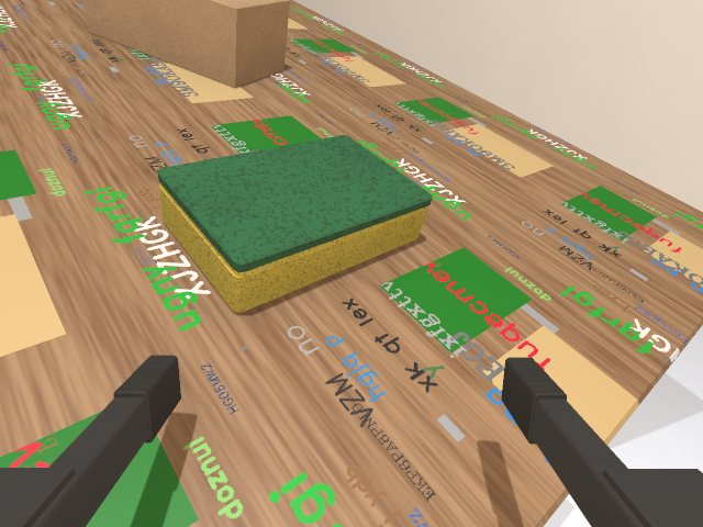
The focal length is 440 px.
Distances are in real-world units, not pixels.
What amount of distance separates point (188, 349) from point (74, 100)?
0.753ft

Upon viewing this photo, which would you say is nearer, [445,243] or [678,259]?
[445,243]

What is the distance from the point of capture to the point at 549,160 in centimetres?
37.4

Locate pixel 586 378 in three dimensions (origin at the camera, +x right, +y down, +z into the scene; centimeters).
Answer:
(10.3, 5.0, 19.3)

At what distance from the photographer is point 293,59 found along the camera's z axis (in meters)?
0.449

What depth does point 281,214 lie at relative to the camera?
7.52 inches

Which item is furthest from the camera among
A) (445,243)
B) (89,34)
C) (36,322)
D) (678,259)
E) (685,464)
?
(685,464)

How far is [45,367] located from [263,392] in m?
0.074

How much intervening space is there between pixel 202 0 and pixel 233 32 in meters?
0.032

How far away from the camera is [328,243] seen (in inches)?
7.62

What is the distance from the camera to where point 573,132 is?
0.598 metres

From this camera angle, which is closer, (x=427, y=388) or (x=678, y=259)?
(x=427, y=388)

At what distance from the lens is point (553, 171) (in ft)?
1.175

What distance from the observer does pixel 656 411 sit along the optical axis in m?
1.068

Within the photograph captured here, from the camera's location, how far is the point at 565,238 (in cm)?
28.1

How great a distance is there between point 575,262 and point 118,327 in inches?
9.53

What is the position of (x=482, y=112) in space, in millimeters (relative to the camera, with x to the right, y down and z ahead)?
(130, -150, 437)
